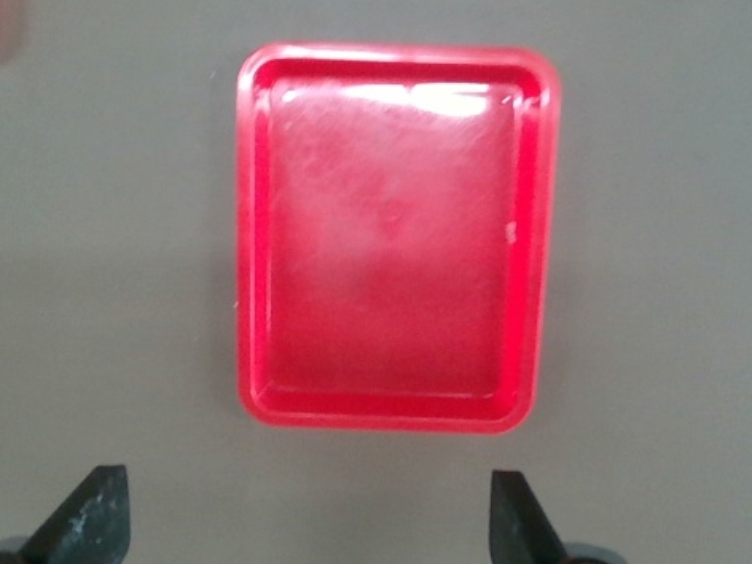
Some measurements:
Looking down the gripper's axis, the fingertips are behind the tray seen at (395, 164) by 15.8 inches.
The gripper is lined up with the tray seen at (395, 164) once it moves 2.0 inches right and 3.9 inches up.
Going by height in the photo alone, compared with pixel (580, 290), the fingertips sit lower.
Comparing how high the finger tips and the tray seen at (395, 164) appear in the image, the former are lower.
